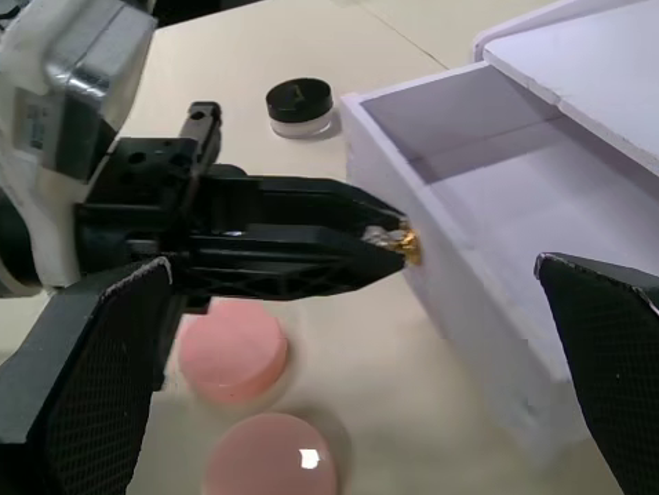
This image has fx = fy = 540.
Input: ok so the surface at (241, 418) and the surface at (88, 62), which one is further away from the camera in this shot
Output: surface at (241, 418)
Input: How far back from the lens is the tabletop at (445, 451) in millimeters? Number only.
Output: 231
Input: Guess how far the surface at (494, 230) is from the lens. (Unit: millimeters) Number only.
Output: 211
